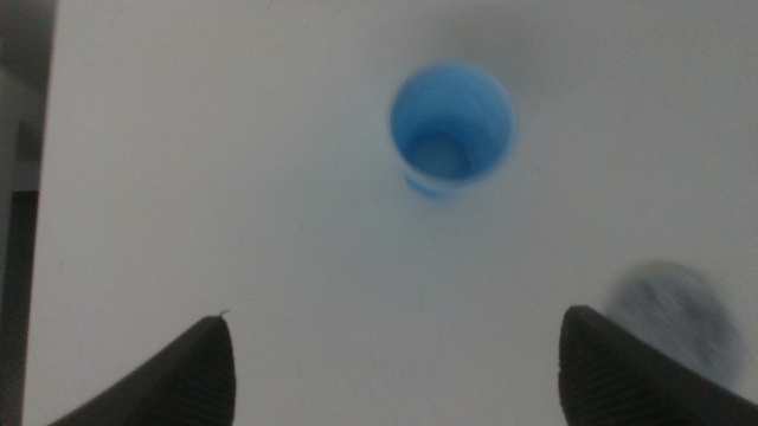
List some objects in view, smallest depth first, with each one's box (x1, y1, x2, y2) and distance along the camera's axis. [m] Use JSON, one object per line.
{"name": "gray round object", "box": [606, 263, 744, 389], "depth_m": 0.343}
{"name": "blue plastic cup", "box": [390, 63, 516, 196], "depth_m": 0.345}

